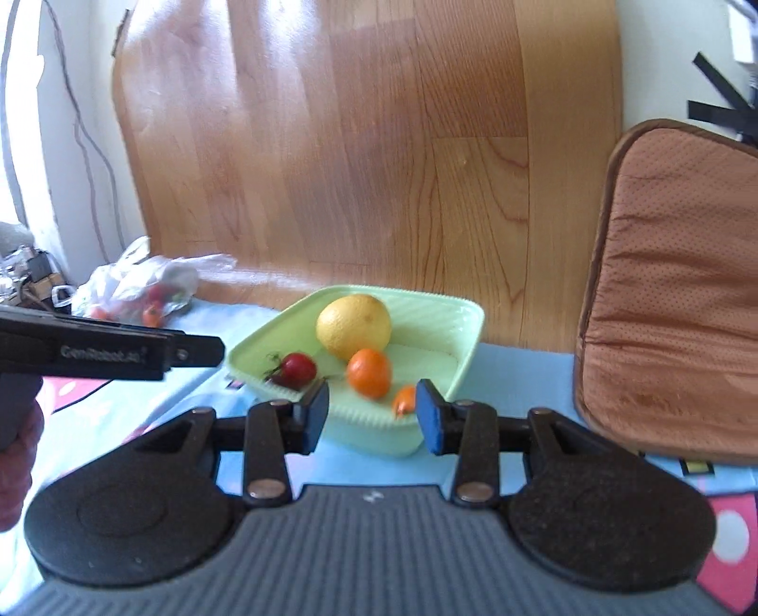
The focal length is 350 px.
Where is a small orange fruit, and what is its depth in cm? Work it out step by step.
Position in the image: (369, 368)
Edge pixels: (347, 365), (391, 380)
Size in pixels = sqrt((391 - 347)^2 + (380 - 365)^2) = 46 px
True size: about 3.6 cm
Depth = focal length * true size / size in pixels = 350 * 3.6 / 46 = 27.4 cm
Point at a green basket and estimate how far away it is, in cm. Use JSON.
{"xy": [435, 330], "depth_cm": 32.9}
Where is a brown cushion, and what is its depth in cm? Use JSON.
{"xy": [667, 366], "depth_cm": 24.2}
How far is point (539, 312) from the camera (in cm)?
34.4
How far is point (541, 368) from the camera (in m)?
0.296
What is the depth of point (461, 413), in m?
0.097
